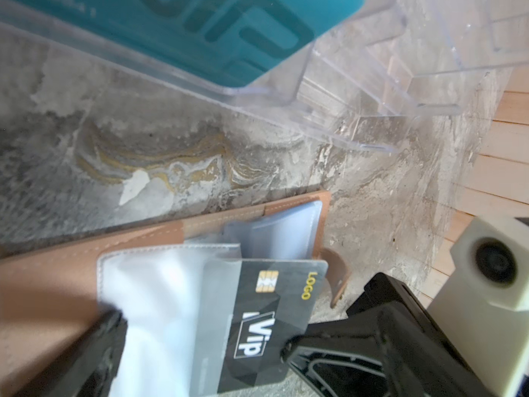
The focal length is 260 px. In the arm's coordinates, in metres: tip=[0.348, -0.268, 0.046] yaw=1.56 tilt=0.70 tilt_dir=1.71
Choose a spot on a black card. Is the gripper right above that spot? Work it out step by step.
Black card: pixel (279, 288)
Going straight down, the gripper lands at: (219, 286)
Offset right in the image: about 0.027 m
Offset up in the image: about -0.011 m
Image right, in the arm's axes = (cos(yaw), sin(yaw)) = (cos(1.56), sin(1.56)) = (0.011, 1.000)
Image up, in the arm's axes = (-sin(yaw), cos(yaw)) = (-1.000, 0.011)
Move = offset right * image right + offset up * image up = 0.027 * (0.011, 1.000) + (-0.011) * (-1.000, 0.011) = (0.011, 0.027) m
Target = tip + move = (0.348, -0.268) + (0.011, 0.027) = (0.359, -0.241) m
Distance to move = sqrt(0.011^2 + 0.027^2) = 0.029 m
Lined up (within 0.02 m)? 0.029 >= 0.02, so no
